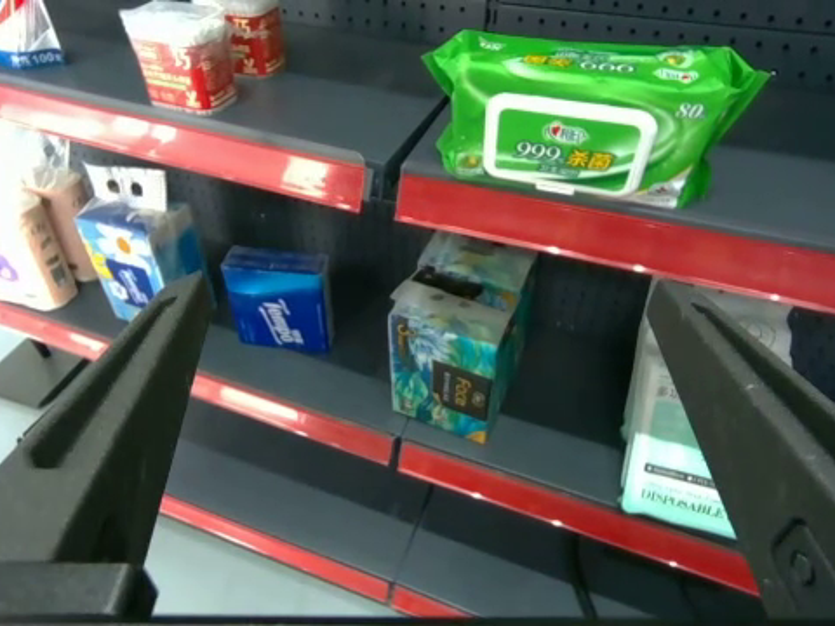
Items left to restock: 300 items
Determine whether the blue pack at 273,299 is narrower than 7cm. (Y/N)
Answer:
N
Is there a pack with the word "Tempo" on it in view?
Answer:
Yes, there is.
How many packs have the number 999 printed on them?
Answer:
There is one pack with 999 on it.
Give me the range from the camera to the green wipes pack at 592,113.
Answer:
Roughly 38.4cm from the viewpoint.
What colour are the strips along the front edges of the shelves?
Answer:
The strips are red.
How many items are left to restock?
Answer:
300 items
